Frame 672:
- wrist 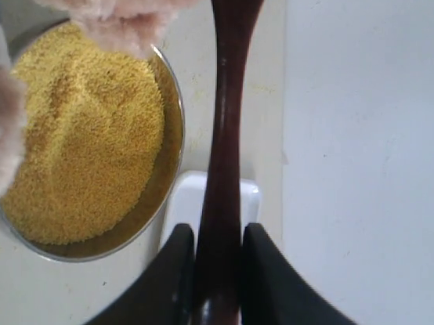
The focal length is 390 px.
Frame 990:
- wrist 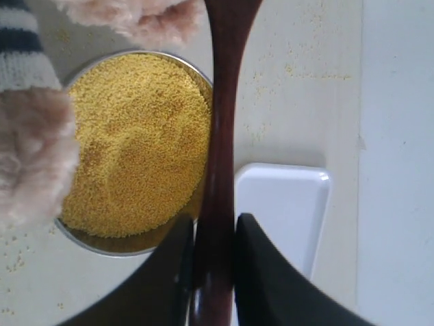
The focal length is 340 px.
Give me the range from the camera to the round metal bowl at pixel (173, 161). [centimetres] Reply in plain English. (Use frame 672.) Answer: Depth: 28.9 cm.
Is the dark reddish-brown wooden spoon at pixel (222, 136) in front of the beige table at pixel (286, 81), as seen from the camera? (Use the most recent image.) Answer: yes
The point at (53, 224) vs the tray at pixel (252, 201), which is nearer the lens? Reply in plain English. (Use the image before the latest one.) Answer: the point at (53, 224)
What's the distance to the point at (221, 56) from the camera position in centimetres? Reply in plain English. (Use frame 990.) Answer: Looks like 10.7 cm.
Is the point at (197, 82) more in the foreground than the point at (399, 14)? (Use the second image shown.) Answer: yes
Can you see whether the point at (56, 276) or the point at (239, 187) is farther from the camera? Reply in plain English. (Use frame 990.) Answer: The point at (239, 187) is the more distant one.
